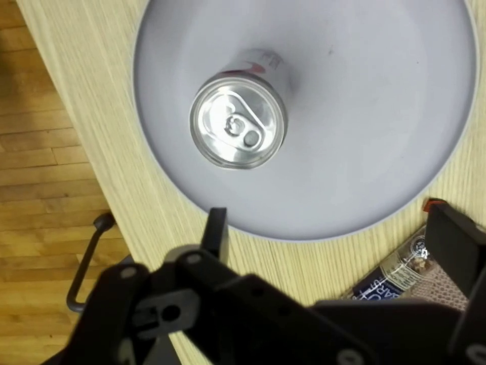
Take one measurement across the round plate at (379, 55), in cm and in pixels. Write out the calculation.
Actual span ≈ 26.2 cm
Edge pixels: (139, 120), (467, 120)
Span in pixels = 467 - 139 = 328 px
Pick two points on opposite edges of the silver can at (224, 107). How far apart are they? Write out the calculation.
Actual span ≈ 5.2 cm
Edge pixels: (192, 105), (286, 112)
Span in pixels = sqrt((286 - 192)^2 + (112 - 105)^2) = 94 px
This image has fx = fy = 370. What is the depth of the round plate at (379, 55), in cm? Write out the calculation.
Distance = focal length * actual span / span in pixels = 370 * 26.2 / 328 = 29.6 cm
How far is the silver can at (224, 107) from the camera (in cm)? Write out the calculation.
Distance = focal length * actual span / span in pixels = 370 * 5.2 / 94 = 20.5 cm
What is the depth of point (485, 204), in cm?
33.1
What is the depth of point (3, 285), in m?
1.46
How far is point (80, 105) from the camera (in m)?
0.32
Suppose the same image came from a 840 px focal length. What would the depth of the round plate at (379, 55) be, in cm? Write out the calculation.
Distance = focal length * actual span / span in pixels = 840 * 26.2 / 328 = 67.1 cm
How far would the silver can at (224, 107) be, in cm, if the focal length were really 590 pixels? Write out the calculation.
Distance = focal length * actual span / span in pixels = 590 * 5.2 / 94 = 32.6 cm
